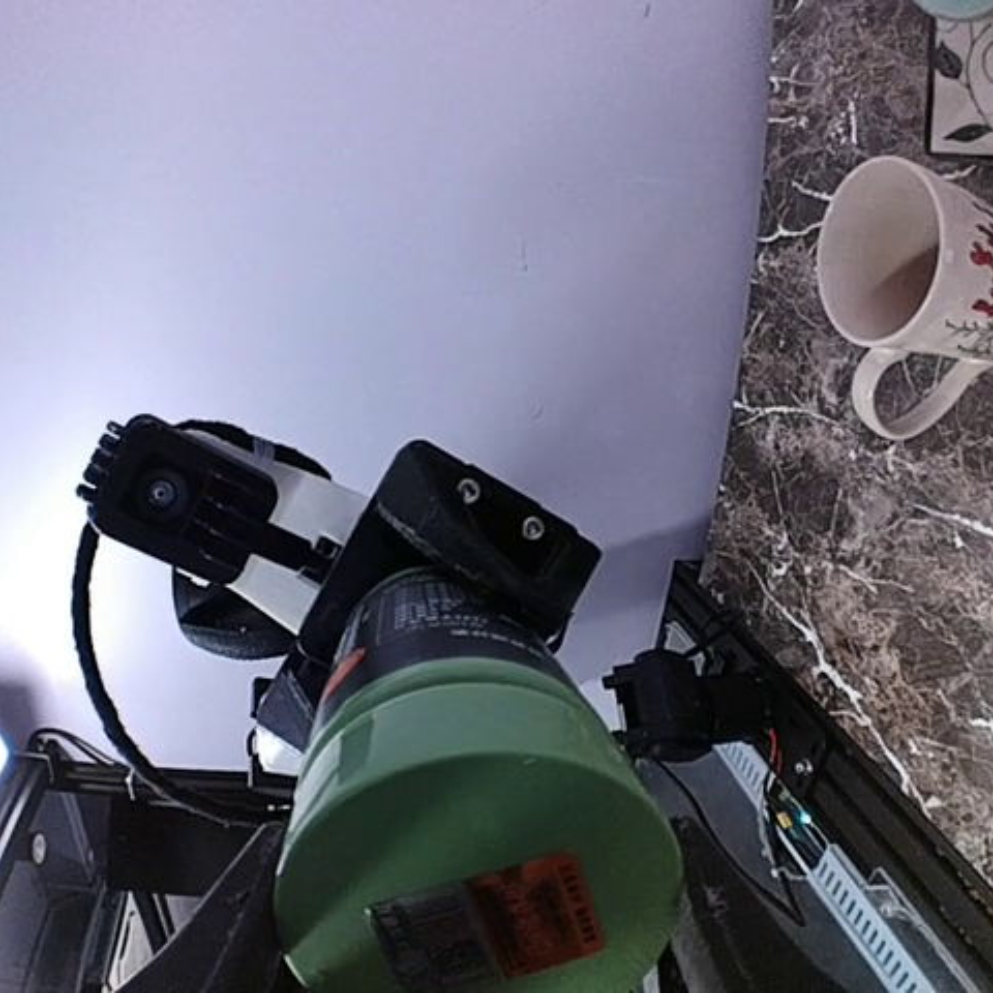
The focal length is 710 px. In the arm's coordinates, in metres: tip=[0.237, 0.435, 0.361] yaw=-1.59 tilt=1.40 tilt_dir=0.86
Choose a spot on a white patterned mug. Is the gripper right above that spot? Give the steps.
White patterned mug: pixel (882, 274)
Going straight down, the gripper lands: right of the image
Gap right in the image ≈ -0.127 m
Gap up in the image ≈ 0.215 m
Image right, in the arm's axes = (cos(yaw), sin(yaw)) = (cos(-1.59), sin(-1.59)) = (-0.019, -1.000)
Image up, in the arm's axes = (-sin(yaw), cos(yaw)) = (1.000, -0.019)
Move = gap right · image right + gap up · image up = -0.127 · (-0.019, -1.000) + 0.215 · (1.000, -0.019) = (0.217, 0.123) m
Target = tip + move = (0.237, 0.435) + (0.217, 0.123) = (0.454, 0.558) m
Length of the move = √(0.217² + 0.123²) = 0.249 m
Lined up (within 0.02 m)? 0.249 ≥ 0.02, so no
